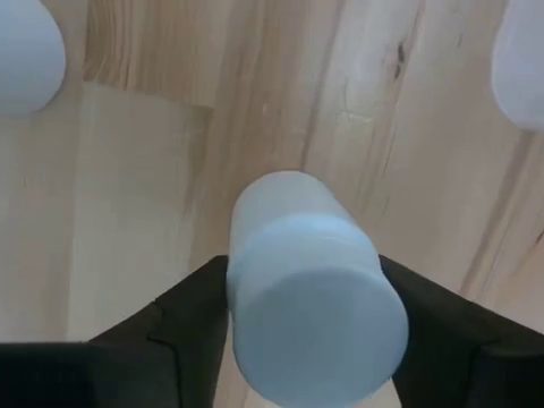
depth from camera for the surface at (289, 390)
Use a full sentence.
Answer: Looking through the camera, the surface at (289, 390) is about 0.077 metres away.
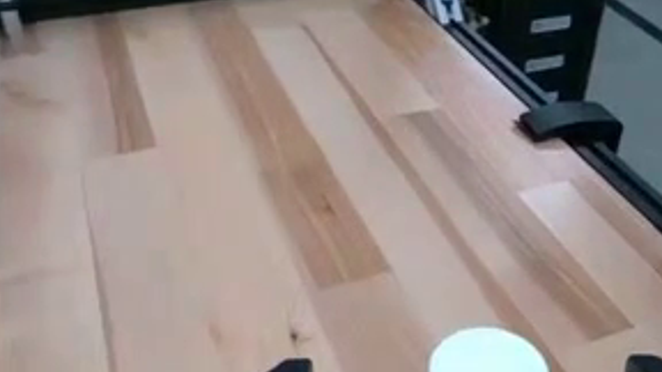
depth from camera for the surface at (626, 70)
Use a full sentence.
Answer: Looking through the camera, the surface at (626, 70) is about 2.369 metres away.
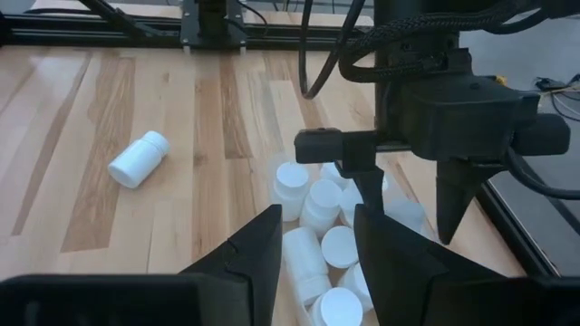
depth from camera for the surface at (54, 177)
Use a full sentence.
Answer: Looking through the camera, the surface at (54, 177) is about 0.362 metres away.
